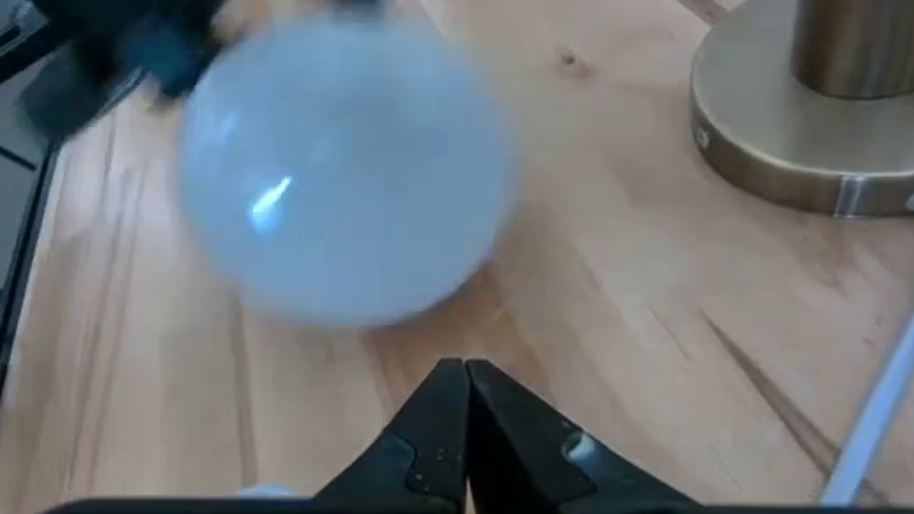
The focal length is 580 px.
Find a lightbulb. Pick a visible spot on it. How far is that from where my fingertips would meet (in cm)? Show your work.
Where the fingertips would meet: pixel (464, 375), depth ~ 10.9 cm
Lightbulb: pixel (350, 161), depth ~ 16.9 cm
Forward = object depth - fingertip depth = 16.9 - 10.9 = 6.0 cm
Right of the fingertips ~ -2.8 cm
Down from the fingertips ~ -5.2 cm
Distance = sqrt(forward**2 + right**2 + down**2) = sqrt(6.0**2 + (-2.8)**2 + (-5.2)**2) = 8.4 cm
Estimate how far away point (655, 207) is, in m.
0.190
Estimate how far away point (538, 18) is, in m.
0.270
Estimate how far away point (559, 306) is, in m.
0.184
